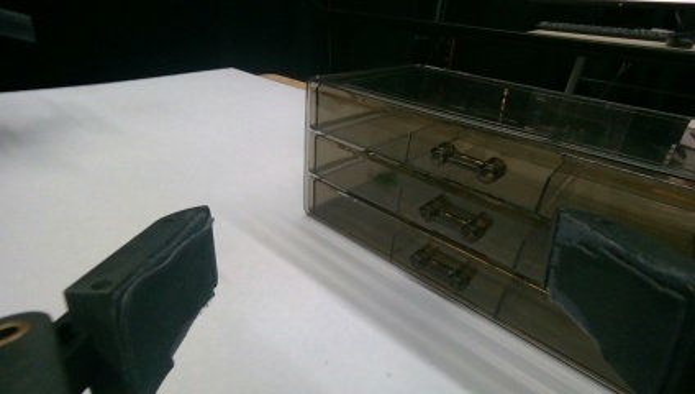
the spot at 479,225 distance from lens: 18 cm.
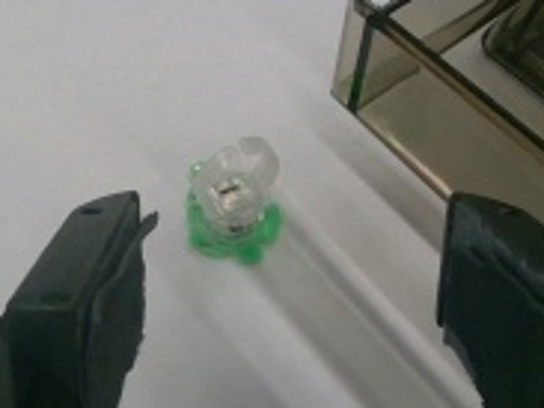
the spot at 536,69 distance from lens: 19 cm.
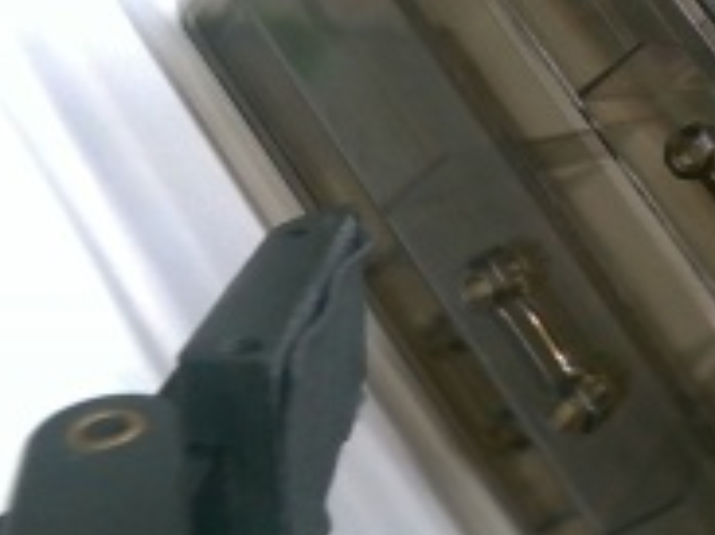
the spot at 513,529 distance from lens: 19 cm.
